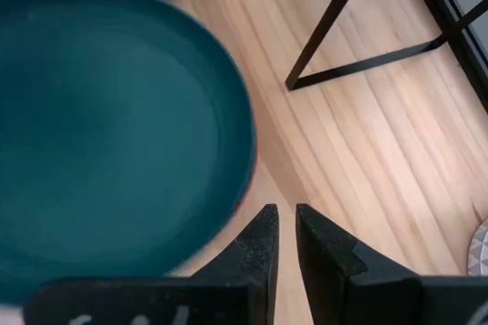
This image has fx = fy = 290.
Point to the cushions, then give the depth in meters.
No cushions in view
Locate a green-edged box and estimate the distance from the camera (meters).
Not in frame
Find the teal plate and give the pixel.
<93, 135>
